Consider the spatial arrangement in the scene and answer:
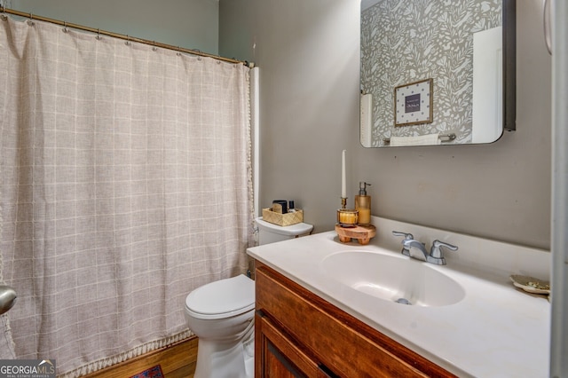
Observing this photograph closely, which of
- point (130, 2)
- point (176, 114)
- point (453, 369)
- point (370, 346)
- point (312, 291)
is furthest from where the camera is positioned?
point (130, 2)

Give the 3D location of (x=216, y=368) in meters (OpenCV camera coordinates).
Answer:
(-0.34, 0.90, 1.37)

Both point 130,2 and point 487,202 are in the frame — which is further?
point 130,2

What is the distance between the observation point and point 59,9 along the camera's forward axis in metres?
1.90

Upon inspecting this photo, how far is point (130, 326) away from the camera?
1.64m

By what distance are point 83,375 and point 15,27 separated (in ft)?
6.10

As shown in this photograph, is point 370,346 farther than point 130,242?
No

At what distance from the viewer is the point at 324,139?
57.6 inches

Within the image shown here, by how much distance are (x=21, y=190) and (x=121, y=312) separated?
2.77 feet

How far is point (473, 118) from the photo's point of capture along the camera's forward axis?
0.88 metres

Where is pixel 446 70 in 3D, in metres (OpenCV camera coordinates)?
(0.56, -0.41, 0.93)

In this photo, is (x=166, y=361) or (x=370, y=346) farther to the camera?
(x=166, y=361)

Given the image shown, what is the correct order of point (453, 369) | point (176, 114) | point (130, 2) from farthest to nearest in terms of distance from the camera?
point (130, 2)
point (176, 114)
point (453, 369)

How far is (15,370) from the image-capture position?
4.20 ft

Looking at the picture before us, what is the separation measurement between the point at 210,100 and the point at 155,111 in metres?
0.37

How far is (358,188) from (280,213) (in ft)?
1.61

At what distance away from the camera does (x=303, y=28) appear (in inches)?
61.6

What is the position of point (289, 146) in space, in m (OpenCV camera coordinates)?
(0.04, -0.26, 1.71)

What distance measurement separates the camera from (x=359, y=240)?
1.12 metres

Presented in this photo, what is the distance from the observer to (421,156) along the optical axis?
3.41 feet

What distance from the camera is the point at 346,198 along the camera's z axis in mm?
1308

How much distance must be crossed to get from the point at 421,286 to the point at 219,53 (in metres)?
2.55

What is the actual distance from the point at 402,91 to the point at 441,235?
22.2 inches
